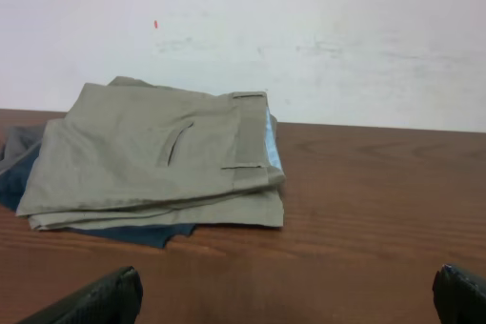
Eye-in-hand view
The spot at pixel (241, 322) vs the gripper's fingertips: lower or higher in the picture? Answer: Lower.
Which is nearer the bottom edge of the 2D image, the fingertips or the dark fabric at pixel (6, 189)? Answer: The fingertips.
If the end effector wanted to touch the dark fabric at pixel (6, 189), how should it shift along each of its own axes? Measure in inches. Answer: 13.2 in left, 4.1 in down, 9.6 in forward.
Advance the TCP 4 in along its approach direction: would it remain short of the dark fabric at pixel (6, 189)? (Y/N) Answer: Y.
